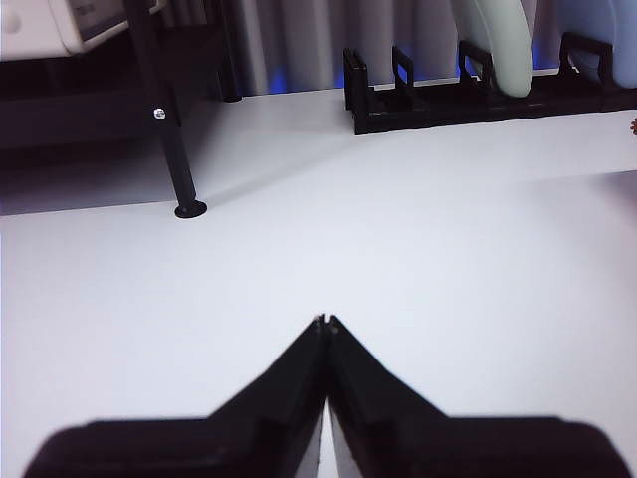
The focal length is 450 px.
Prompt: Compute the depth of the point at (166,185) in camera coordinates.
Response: 461 mm

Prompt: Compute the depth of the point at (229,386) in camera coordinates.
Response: 243 mm

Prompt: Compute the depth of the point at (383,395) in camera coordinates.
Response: 85 mm

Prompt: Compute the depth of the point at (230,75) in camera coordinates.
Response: 701 mm

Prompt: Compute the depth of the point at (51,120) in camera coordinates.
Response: 340 mm

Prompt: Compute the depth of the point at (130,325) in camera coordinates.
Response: 288 mm

